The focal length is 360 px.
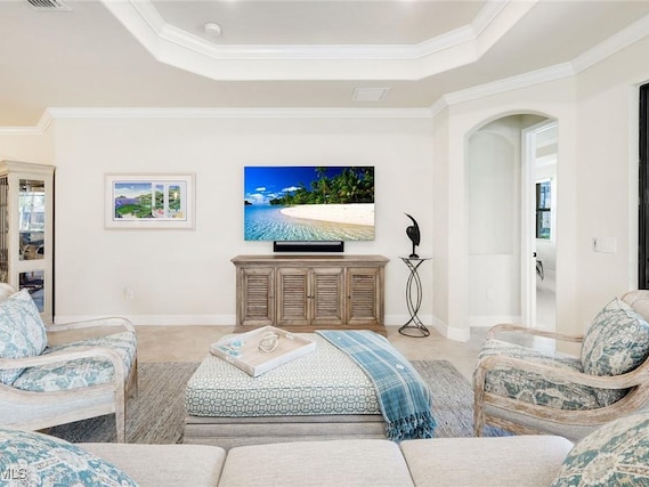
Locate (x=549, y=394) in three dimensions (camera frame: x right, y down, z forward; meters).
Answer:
(1.09, 0.73, 1.81)

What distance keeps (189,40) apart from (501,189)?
3.76 metres

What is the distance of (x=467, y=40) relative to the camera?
3.15 m

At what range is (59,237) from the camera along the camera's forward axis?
167 inches

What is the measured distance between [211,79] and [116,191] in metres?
1.87

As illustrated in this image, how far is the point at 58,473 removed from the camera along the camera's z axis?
678 mm

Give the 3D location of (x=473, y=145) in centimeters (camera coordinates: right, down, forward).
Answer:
(180, -119, 446)

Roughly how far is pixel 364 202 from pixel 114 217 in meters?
2.98

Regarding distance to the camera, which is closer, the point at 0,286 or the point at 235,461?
the point at 235,461

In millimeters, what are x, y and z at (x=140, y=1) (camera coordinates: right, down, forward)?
(-1342, -1766, 2610)

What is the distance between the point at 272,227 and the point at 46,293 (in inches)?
109

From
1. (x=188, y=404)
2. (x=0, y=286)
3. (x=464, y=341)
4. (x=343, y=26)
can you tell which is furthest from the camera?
(x=464, y=341)

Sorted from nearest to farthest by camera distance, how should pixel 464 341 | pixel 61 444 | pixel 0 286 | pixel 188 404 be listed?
pixel 61 444 < pixel 188 404 < pixel 0 286 < pixel 464 341

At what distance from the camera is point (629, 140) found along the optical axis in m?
2.74

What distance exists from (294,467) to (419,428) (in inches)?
41.7

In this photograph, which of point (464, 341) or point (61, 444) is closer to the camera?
point (61, 444)

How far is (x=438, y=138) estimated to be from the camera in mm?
4254

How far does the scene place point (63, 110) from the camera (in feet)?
13.6

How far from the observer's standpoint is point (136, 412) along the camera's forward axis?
91.2 inches

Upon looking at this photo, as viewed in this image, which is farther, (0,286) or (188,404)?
(0,286)

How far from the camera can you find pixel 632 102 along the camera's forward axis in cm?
272

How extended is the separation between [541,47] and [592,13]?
1.49ft

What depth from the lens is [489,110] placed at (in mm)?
3728
